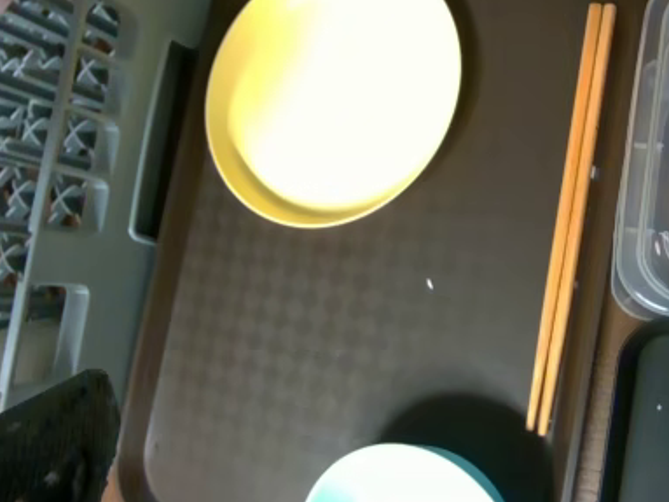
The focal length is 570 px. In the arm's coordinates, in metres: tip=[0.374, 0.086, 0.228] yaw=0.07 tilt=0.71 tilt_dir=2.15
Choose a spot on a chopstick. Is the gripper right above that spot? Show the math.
Chopstick: at (594, 97)
Spot straight below the gripper: (555, 351)
Error right in the picture: about 0.027 m
Error up in the picture: about 0.138 m
Picture right, in the arm's axes = (cos(yaw), sin(yaw)) = (cos(0.07), sin(0.07)) = (0.998, 0.070)
Picture up, in the arm's axes = (-sin(yaw), cos(yaw)) = (-0.070, 0.998)
Move = error right * picture right + error up * picture up = 0.027 * (0.998, 0.070) + 0.138 * (-0.070, 0.998) = (0.017, 0.140) m
Goal = tip + move = (0.374, 0.086) + (0.017, 0.140) = (0.391, 0.226) m
Length of the move = sqrt(0.017^2 + 0.140^2) = 0.141 m
Lined up (within 0.02 m)? 0.141 >= 0.02, so no
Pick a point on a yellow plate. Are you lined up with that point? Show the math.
Yellow plate: at (334, 83)
Spot straight below the gripper: (555, 351)
Error right in the picture: about -0.138 m
Error up in the picture: about 0.172 m
Picture right, in the arm's axes = (cos(yaw), sin(yaw)) = (cos(0.07), sin(0.07)) = (0.998, 0.070)
Picture up, in the arm's axes = (-sin(yaw), cos(yaw)) = (-0.070, 0.998)
Move = error right * picture right + error up * picture up = -0.138 * (0.998, 0.070) + 0.172 * (-0.070, 0.998) = (-0.150, 0.162) m
Goal = tip + move = (0.374, 0.086) + (-0.150, 0.162) = (0.224, 0.248) m
Length of the move = sqrt((-0.150)^2 + 0.162^2) = 0.221 m
Lined up (within 0.02 m)? 0.221 >= 0.02, so no
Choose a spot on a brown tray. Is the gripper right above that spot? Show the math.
Brown tray: at (311, 357)
Spot straight below the gripper: (555, 351)
Error right in the picture: about -0.152 m
Error up in the picture: about -0.009 m
Picture right, in the arm's axes = (cos(yaw), sin(yaw)) = (cos(0.07), sin(0.07)) = (0.998, 0.070)
Picture up, in the arm's axes = (-sin(yaw), cos(yaw)) = (-0.070, 0.998)
Move = error right * picture right + error up * picture up = -0.152 * (0.998, 0.070) + (-0.009) * (-0.070, 0.998) = (-0.151, -0.020) m
Goal = tip + move = (0.374, 0.086) + (-0.151, -0.020) = (0.223, 0.066) m
Length of the move = sqrt((-0.151)^2 + (-0.020)^2) = 0.152 m
Lined up (within 0.02 m)? 0.152 >= 0.02, so no
